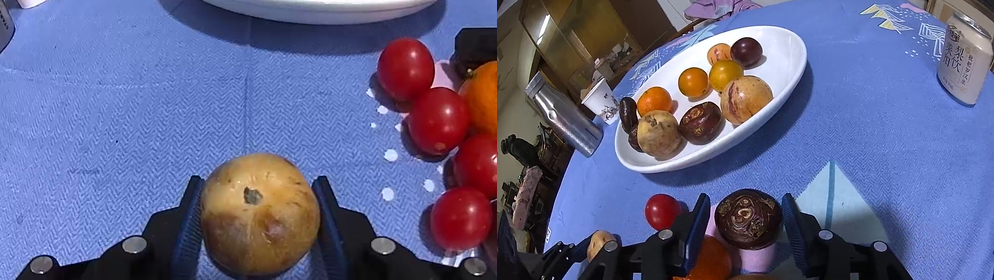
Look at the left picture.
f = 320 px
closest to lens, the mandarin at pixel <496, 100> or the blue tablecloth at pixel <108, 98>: The mandarin.
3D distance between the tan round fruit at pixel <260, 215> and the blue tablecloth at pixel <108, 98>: 5 inches.
